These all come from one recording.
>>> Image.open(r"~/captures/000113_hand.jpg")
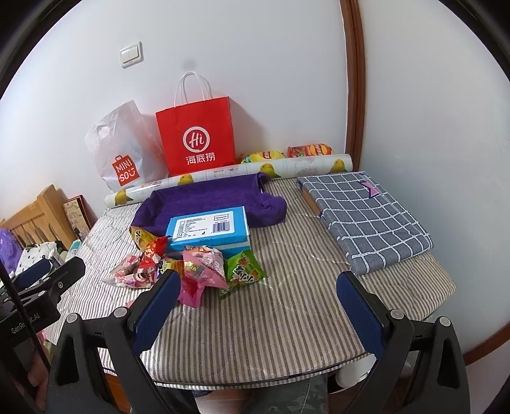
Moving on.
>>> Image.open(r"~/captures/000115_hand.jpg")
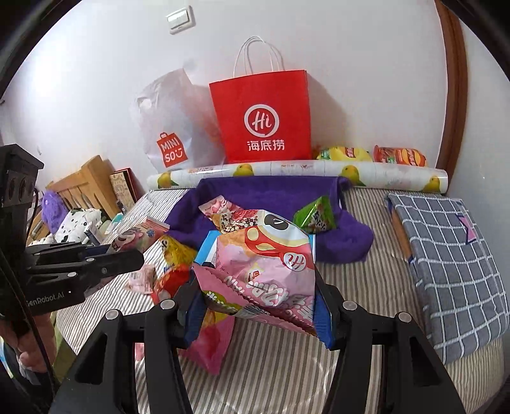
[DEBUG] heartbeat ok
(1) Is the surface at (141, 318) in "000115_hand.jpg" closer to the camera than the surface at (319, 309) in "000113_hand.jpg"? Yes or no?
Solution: yes
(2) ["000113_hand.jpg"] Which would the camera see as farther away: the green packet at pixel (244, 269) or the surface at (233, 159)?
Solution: surface at (233, 159)
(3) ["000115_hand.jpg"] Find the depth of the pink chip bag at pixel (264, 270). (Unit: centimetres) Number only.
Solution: 8.7
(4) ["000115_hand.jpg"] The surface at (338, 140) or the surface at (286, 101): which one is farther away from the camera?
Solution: surface at (338, 140)
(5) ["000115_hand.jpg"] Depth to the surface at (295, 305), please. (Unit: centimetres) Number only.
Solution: 8.3
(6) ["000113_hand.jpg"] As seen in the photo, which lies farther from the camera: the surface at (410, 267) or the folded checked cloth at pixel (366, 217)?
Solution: folded checked cloth at pixel (366, 217)
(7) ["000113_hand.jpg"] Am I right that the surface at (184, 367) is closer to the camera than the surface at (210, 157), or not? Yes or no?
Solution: yes
